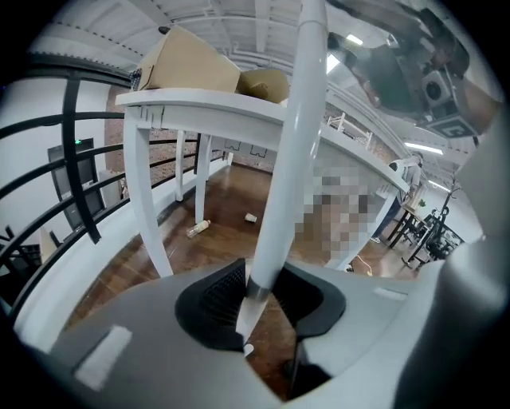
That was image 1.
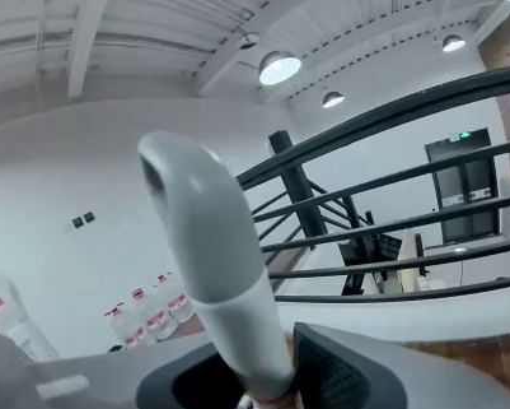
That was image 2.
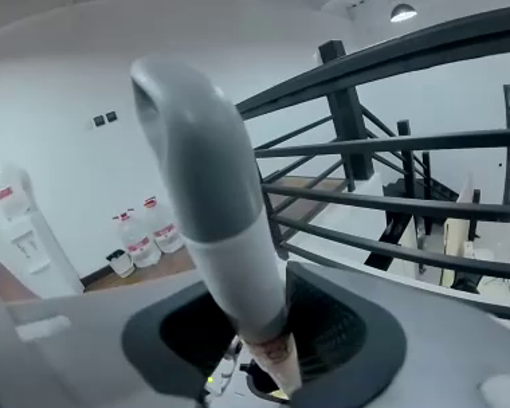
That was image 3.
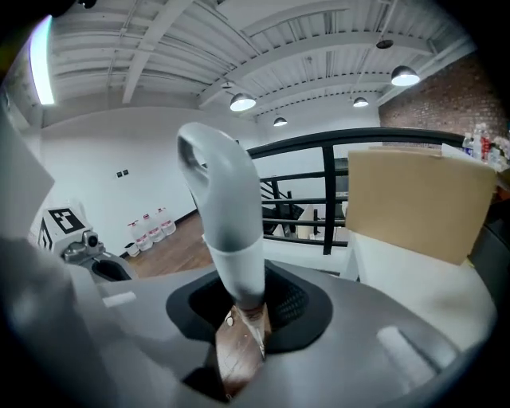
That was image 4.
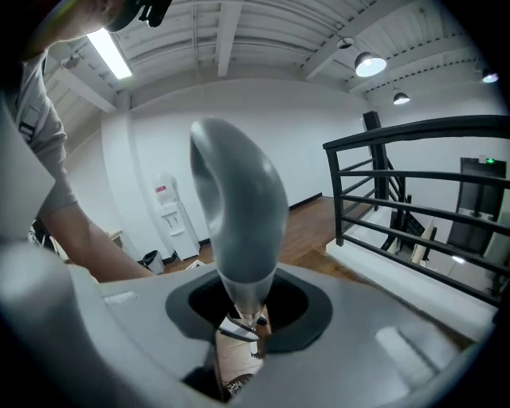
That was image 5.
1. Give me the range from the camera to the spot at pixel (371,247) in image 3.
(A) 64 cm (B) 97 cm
(A) 64 cm
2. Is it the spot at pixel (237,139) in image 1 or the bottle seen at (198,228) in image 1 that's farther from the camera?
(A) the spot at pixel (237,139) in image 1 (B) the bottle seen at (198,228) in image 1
(B) the bottle seen at (198,228) in image 1
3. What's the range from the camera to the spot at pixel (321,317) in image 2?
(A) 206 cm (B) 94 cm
(B) 94 cm
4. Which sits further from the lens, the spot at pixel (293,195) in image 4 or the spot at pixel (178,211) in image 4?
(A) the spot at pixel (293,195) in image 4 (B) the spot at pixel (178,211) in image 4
(A) the spot at pixel (293,195) in image 4
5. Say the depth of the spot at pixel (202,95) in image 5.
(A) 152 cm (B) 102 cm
(A) 152 cm
